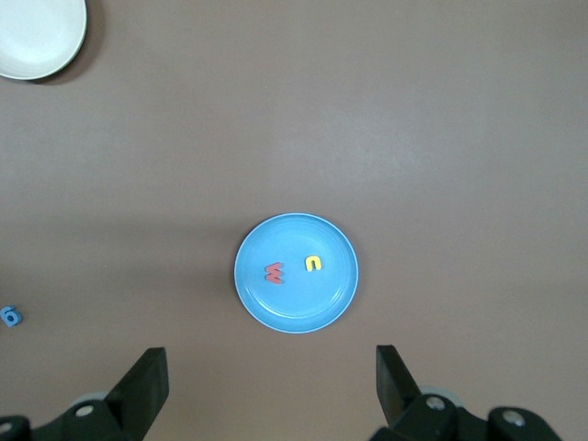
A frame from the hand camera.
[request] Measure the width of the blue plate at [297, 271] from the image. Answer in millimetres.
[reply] 197 mm
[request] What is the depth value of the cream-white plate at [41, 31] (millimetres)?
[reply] 544 mm
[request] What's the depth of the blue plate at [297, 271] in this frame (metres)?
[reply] 0.585 m
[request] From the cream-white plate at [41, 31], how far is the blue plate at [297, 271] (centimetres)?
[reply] 54.5 cm
